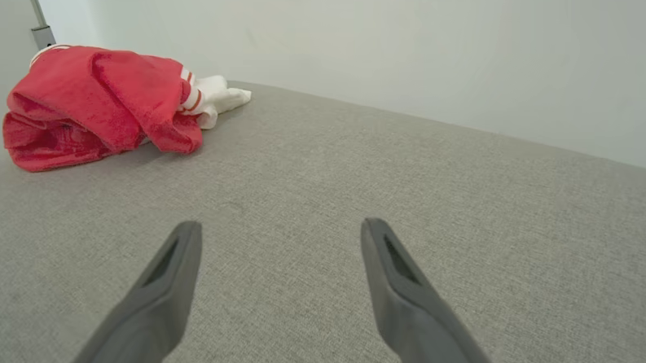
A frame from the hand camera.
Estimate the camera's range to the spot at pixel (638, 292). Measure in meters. About 0.202 meters.
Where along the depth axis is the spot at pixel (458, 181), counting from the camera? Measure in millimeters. About 300 millimeters.
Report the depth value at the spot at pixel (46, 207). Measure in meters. About 0.317 meters.
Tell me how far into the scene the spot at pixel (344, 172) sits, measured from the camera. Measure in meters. About 0.317 meters.
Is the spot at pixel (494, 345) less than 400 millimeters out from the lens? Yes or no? Yes.
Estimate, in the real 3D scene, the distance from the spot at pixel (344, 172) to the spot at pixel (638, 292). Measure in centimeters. About 19.5 centimeters.
